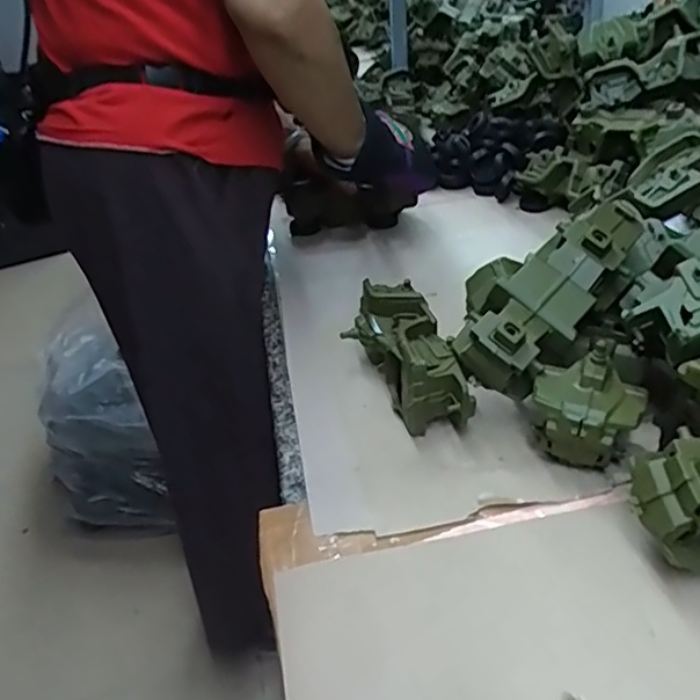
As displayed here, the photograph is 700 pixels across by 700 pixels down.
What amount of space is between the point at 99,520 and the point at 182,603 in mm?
258

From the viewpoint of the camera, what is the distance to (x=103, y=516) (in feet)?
4.692

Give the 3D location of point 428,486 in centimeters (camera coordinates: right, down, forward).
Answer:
(6.0, 10.5, 50.2)

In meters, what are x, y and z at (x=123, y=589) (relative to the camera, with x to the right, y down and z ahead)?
(-0.499, 0.527, 1.439)

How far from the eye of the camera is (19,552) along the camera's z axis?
4.963 ft

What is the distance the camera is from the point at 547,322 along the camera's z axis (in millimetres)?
518

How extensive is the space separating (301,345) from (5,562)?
118.9cm

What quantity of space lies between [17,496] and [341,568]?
1.421m

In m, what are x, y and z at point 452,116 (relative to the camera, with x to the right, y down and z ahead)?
(0.209, -0.476, 1.333)

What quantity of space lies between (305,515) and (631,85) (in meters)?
0.766

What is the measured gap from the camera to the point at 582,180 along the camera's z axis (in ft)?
2.890

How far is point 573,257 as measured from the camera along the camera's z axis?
536mm

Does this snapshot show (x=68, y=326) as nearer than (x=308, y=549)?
No

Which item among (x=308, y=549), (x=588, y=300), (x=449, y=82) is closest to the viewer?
(x=308, y=549)

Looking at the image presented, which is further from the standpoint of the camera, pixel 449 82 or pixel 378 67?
pixel 378 67

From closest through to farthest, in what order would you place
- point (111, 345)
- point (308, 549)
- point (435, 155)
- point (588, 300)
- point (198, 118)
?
point (308, 549), point (588, 300), point (198, 118), point (435, 155), point (111, 345)

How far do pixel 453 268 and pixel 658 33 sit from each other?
51.6 cm

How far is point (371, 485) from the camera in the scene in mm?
512

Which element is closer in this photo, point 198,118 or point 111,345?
point 198,118

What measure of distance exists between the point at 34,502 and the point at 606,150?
143.8cm

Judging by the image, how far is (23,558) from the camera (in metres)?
1.513

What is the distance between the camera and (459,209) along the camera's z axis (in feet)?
3.299

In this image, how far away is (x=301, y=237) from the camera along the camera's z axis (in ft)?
3.259
